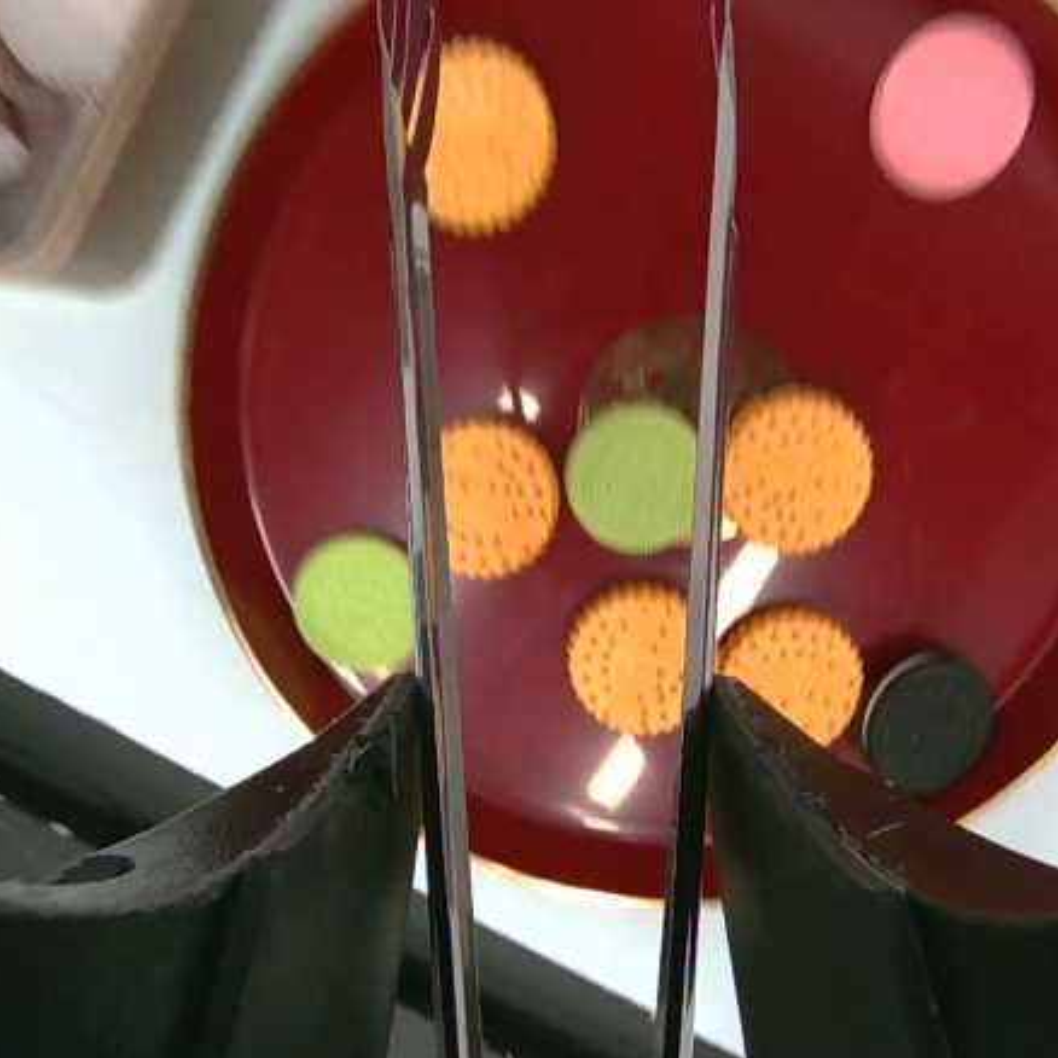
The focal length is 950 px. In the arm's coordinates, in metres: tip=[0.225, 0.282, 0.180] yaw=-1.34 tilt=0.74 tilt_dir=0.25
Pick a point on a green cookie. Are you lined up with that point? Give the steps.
Green cookie: pixel (634, 474)
Spot straight below the gripper: (579, 567)
Offset right in the picture: about 0.017 m
Offset up in the picture: about 0.029 m
Picture right, in the arm's axes = (cos(yaw), sin(yaw)) = (cos(-1.34), sin(-1.34)) = (0.229, -0.973)
Picture up, in the arm's axes = (-sin(yaw), cos(yaw)) = (0.973, 0.229)
Move = offset right * picture right + offset up * picture up = 0.017 * (0.229, -0.973) + 0.029 * (0.973, 0.229) = (0.032, -0.010) m
Goal = tip + move = (0.225, 0.282) + (0.032, -0.010) = (0.257, 0.272) m
Distance to move = sqrt(0.032^2 + (-0.010)^2) = 0.034 m
Lined up (within 0.02 m)? 0.034 >= 0.02, so no
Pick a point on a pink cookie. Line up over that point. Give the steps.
Pink cookie: pixel (952, 102)
Spot straight below the gripper: (579, 567)
Offset right in the picture: about 0.110 m
Offset up in the picture: about 0.135 m
Picture right, in the arm's axes = (cos(yaw), sin(yaw)) = (cos(-1.34), sin(-1.34)) = (0.229, -0.973)
Picture up, in the arm's axes = (-sin(yaw), cos(yaw)) = (0.973, 0.229)
Move = offset right * picture right + offset up * picture up = 0.110 * (0.229, -0.973) + 0.135 * (0.973, 0.229) = (0.157, -0.076) m
Goal = tip + move = (0.225, 0.282) + (0.157, -0.076) = (0.382, 0.206) m
Distance to move = sqrt(0.157^2 + (-0.076)^2) = 0.174 m
Lined up before moving (within 0.02 m)? 0.174 >= 0.02, so no
